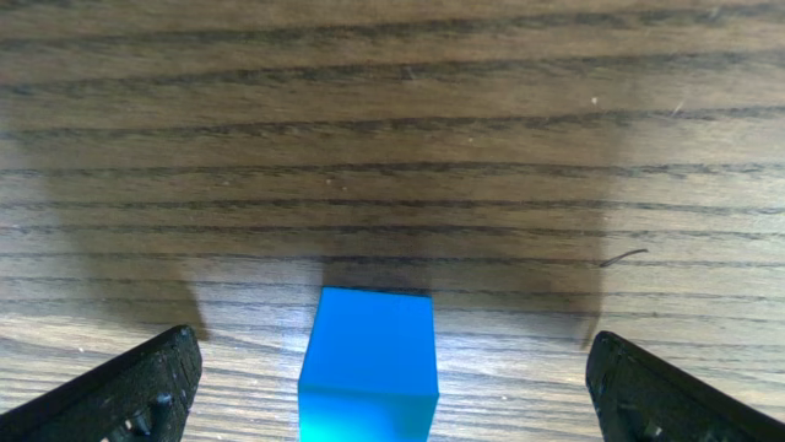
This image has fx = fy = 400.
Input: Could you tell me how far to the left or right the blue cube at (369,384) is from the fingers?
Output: Left: 4 millimeters
